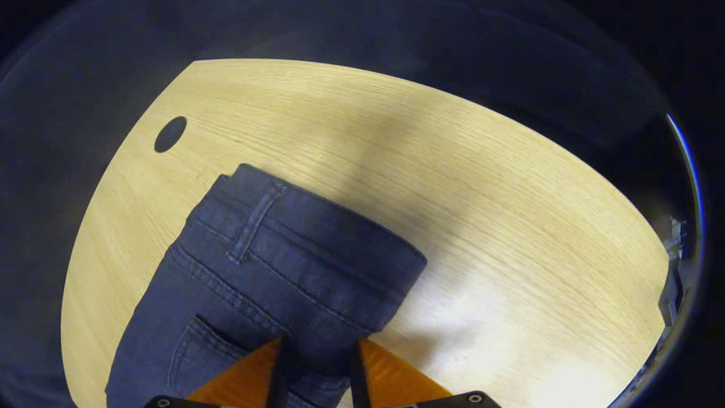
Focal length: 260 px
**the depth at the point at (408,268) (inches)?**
5.6

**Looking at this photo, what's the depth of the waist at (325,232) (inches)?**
6.0

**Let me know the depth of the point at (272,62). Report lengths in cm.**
24.0

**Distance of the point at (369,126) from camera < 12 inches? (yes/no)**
yes

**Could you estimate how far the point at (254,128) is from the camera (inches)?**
8.0

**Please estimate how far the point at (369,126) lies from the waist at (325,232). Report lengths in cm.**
9.5

